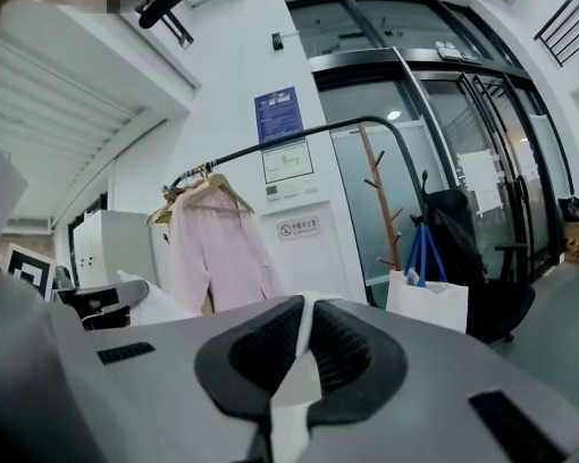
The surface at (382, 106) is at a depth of 122 centimeters.
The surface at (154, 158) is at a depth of 128 centimeters.
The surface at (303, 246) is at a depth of 102 centimeters.
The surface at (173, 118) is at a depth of 120 centimeters.
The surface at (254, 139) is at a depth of 102 centimeters.
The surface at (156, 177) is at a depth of 127 centimeters.
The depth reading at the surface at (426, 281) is 44 centimeters.
